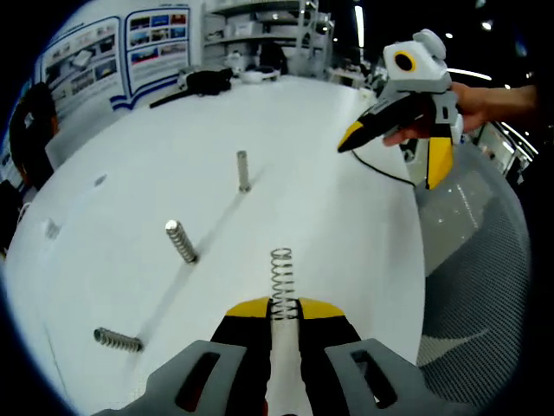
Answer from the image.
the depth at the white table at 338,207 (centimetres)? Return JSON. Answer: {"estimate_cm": 23.8}
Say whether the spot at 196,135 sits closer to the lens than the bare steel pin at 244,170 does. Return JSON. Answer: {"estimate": false}
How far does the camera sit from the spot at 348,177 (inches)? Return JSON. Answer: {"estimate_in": 11.3}
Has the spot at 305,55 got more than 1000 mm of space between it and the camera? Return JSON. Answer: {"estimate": true}
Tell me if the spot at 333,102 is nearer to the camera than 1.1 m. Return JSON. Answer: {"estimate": true}
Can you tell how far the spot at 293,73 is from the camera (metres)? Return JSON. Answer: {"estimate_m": 1.773}
